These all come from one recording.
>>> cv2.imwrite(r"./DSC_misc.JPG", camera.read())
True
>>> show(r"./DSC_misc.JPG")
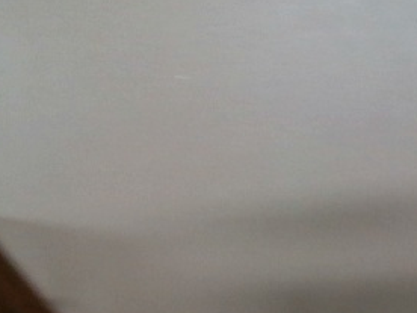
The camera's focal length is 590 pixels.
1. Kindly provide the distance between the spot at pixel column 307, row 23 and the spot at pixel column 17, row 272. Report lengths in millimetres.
369
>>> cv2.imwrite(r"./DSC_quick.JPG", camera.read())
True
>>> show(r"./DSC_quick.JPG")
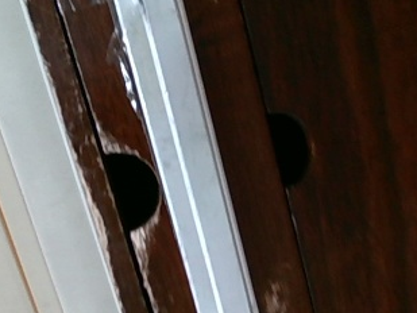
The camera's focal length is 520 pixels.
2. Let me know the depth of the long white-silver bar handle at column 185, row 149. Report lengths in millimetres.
241
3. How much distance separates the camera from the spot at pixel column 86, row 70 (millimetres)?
241
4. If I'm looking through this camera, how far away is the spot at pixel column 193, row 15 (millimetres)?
248
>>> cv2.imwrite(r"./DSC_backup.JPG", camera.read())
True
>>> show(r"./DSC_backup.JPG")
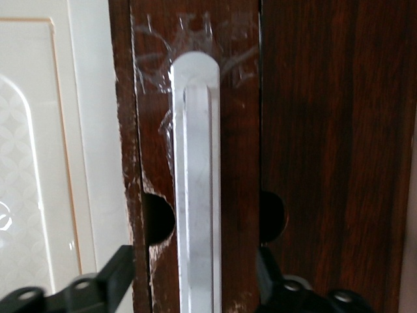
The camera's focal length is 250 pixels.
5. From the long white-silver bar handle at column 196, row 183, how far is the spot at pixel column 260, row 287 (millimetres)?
69
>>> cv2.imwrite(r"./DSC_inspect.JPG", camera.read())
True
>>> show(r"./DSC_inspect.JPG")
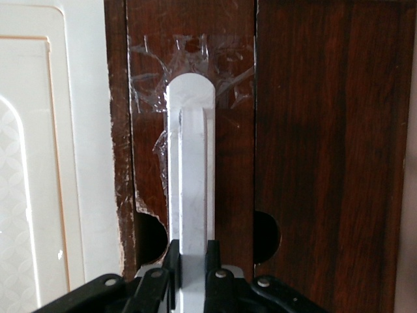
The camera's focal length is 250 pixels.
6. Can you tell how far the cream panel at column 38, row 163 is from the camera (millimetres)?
175
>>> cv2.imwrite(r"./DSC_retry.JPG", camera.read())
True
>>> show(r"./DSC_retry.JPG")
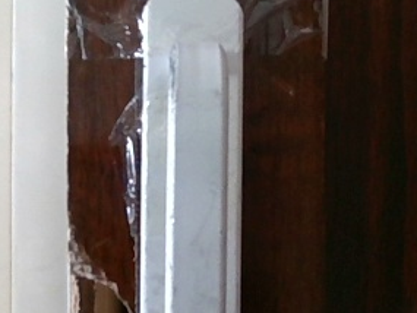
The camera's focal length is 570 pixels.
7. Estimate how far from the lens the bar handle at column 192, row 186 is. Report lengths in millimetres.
144
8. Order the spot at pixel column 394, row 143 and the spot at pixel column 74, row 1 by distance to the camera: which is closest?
spot at pixel column 74, row 1
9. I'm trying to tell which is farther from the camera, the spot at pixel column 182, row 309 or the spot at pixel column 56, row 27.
spot at pixel column 56, row 27
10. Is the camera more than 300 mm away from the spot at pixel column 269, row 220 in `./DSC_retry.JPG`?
no
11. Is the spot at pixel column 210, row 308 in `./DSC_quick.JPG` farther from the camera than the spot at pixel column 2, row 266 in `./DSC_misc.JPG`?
no
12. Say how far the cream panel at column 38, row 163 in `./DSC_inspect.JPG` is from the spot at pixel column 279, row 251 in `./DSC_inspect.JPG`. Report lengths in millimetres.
183
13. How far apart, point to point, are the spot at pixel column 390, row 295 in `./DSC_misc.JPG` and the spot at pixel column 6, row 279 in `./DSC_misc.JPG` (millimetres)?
368
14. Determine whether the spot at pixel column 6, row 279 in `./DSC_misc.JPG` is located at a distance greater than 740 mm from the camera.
no
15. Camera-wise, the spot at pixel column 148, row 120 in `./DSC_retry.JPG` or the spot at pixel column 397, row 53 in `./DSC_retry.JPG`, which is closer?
spot at pixel column 148, row 120 in `./DSC_retry.JPG`
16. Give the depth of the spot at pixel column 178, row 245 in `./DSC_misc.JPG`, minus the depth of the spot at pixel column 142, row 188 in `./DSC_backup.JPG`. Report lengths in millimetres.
384
